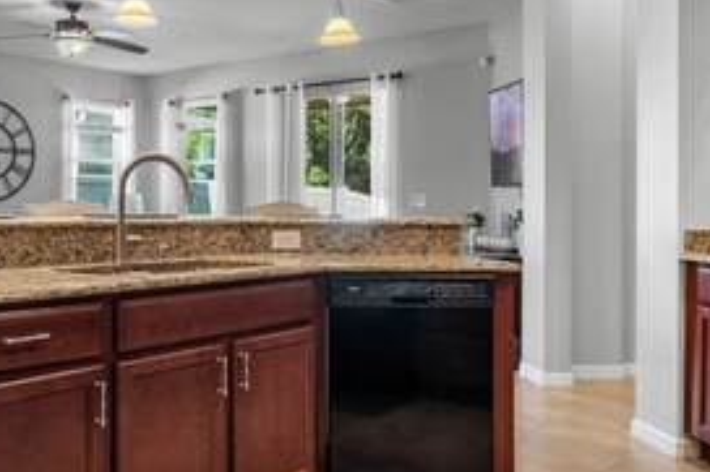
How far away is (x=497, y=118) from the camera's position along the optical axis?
22.0 feet

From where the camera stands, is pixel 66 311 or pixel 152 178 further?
pixel 152 178

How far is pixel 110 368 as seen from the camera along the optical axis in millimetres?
2059

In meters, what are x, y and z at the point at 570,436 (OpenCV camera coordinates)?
(1.05, 1.01, 3.98)

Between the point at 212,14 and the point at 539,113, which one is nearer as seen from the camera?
the point at 539,113

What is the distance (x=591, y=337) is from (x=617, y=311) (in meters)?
0.26

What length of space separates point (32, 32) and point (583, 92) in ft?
17.0

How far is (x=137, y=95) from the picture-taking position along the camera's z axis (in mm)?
9773

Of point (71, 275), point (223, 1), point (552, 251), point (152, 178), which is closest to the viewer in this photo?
point (71, 275)

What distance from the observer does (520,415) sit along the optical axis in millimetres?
4341

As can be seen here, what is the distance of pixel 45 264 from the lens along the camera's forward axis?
2486 mm

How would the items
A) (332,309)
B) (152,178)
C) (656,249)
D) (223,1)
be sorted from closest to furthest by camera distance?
1. (332,309)
2. (656,249)
3. (223,1)
4. (152,178)

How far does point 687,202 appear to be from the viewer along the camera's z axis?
12.2 ft

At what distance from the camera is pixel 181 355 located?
228 centimetres

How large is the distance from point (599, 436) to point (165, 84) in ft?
24.2

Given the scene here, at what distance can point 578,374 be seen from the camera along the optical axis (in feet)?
17.6

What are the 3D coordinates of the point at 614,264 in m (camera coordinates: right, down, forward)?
(1.73, 0.20, 5.53)

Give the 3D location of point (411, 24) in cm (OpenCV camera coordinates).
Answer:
(48, -195, 735)

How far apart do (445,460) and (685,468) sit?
4.18 ft

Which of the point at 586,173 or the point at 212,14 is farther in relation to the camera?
the point at 212,14

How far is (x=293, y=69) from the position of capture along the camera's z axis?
858cm

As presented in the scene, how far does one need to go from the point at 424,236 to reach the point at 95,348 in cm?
180

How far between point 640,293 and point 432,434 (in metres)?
1.59
